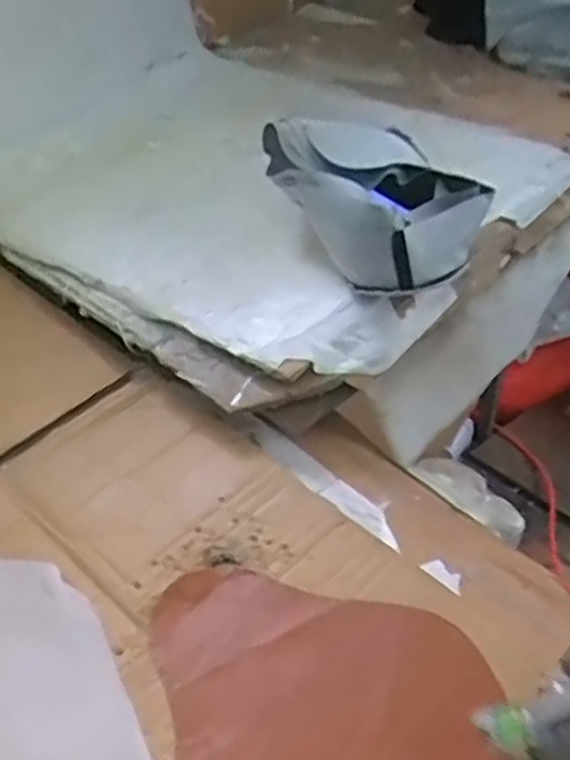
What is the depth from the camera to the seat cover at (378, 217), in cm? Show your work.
Opposite edges: (262, 136), (467, 263)
Physical size across the line of sight ≈ 29.8 cm
Apparent size = √((467 − 262)² + (263 − 136)²) = 241 px
Focal length ≈ 790 px
Distance from the camera = focal length × physical size / apparent size = 790 × 29.8 / 241 = 97.7 cm
